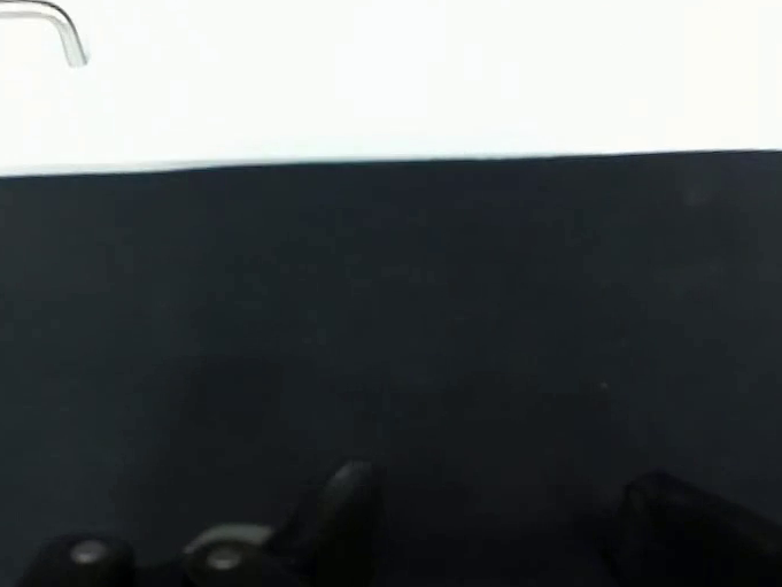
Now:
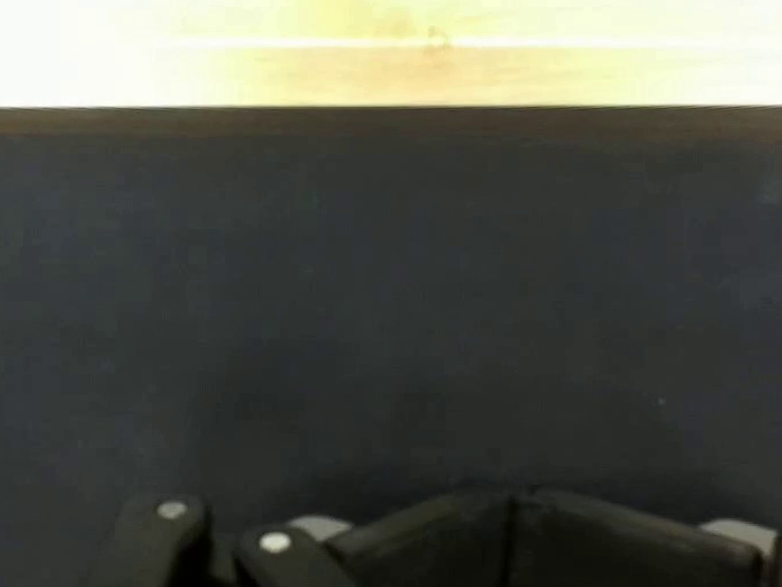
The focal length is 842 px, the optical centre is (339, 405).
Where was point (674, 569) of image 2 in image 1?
moved
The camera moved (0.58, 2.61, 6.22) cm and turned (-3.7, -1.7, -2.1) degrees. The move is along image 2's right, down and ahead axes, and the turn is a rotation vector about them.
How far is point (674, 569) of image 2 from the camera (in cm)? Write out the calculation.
In image 1: it moved, so can't triangulate
Estimated depth ≈ 13.3 cm
